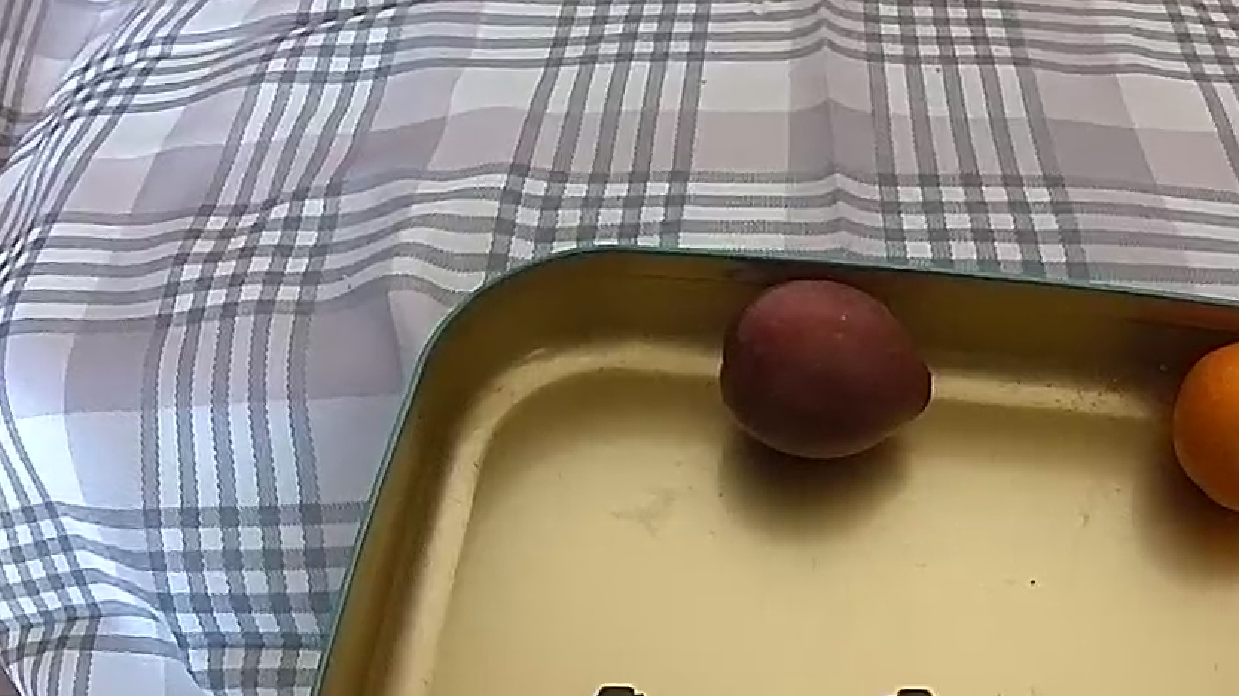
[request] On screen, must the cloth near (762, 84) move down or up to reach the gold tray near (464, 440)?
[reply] Down
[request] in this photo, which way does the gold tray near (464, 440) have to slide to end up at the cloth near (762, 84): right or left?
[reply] Right
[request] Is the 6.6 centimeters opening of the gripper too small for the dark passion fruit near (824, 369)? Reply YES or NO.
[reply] NO
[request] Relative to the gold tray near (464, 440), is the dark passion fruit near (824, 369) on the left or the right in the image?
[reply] Right
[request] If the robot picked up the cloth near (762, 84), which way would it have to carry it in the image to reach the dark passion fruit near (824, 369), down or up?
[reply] Down
